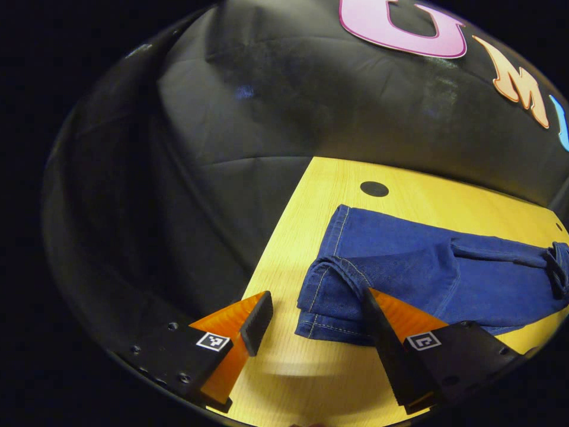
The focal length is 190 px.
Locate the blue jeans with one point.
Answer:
(426, 279)

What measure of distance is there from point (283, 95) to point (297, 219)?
0.303 meters

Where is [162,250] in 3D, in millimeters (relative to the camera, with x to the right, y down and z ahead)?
(-335, 107, 425)

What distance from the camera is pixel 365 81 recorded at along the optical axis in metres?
0.261

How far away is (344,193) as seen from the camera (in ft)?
1.081

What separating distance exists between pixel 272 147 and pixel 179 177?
0.278 meters

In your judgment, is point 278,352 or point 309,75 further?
point 309,75

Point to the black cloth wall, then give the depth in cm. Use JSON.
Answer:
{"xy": [324, 119], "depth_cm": 35.2}

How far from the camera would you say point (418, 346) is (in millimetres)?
45

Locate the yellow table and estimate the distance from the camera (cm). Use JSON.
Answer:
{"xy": [319, 196], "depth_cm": 33.0}

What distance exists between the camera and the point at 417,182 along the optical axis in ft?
1.115

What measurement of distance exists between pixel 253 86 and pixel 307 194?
0.308m

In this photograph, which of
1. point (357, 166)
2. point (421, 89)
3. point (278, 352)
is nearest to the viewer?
point (278, 352)

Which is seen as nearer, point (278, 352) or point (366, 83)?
point (278, 352)

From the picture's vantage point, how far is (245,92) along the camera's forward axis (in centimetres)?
34.5

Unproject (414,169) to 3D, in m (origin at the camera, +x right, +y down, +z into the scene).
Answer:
(0.302, -0.122, 0.361)

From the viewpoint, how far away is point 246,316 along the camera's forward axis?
98 millimetres

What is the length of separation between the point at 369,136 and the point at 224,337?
1.415 ft

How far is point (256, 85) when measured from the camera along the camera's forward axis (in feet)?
1.076

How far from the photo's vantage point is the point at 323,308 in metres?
0.140
